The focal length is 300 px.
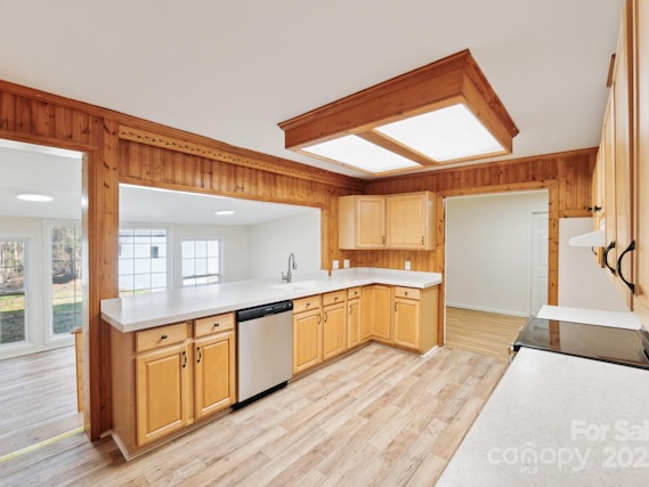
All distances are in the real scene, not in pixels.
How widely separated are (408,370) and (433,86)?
2.81m

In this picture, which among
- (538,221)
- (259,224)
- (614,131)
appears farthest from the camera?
(259,224)

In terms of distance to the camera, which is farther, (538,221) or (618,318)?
(538,221)

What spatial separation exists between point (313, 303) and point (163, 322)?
4.95 feet

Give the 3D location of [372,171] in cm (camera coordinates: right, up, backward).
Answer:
(53, 79, -331)

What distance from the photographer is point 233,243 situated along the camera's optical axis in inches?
258

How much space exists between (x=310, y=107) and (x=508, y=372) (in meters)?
1.96

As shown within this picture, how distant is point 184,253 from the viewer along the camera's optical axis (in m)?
5.81

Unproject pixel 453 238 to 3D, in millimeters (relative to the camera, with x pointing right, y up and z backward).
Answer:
(2748, 96, -6422)

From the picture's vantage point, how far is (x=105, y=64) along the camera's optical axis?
1.63 meters

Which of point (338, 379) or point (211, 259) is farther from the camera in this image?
point (211, 259)

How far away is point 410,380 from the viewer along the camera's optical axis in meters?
3.06

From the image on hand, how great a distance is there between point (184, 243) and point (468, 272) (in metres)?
5.70

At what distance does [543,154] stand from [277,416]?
12.2ft

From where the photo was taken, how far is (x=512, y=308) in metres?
5.63

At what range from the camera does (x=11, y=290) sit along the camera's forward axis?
4240 mm

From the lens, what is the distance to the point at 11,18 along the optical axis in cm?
128

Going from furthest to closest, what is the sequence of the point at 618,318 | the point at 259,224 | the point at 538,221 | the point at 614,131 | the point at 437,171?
the point at 259,224 → the point at 538,221 → the point at 437,171 → the point at 618,318 → the point at 614,131

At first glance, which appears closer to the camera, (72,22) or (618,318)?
(72,22)

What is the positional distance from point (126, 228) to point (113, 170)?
336cm

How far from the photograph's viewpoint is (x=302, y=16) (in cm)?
126

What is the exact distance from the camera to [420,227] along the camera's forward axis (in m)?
3.90

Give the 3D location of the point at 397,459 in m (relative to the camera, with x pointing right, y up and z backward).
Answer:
(0.48, -1.42, -1.98)
